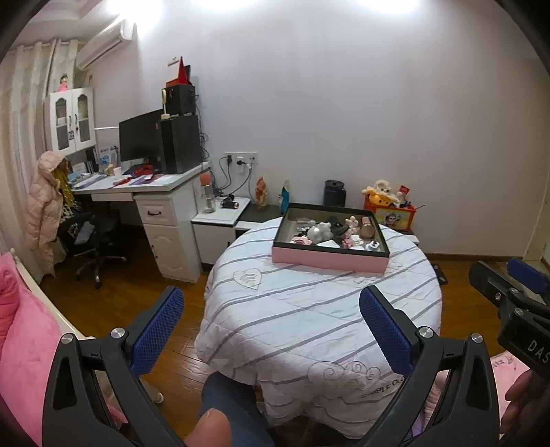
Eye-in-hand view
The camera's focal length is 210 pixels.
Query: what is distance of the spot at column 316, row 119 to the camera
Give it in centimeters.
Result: 124.9 centimeters.
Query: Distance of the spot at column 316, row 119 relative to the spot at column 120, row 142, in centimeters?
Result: 159.2 centimeters.
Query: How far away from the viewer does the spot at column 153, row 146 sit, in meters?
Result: 1.368 meters.
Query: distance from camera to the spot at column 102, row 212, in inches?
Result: 57.3 inches.
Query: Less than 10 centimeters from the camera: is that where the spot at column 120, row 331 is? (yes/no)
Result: Yes.
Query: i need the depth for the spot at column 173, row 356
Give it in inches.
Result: 35.6 inches.
